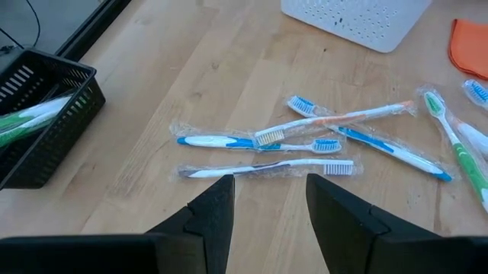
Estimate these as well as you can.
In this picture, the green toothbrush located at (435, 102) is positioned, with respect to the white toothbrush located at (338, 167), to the right.
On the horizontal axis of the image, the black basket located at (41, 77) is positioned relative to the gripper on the left.
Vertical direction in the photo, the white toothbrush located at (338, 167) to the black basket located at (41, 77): up.
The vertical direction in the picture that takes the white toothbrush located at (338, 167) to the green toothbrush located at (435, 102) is up.
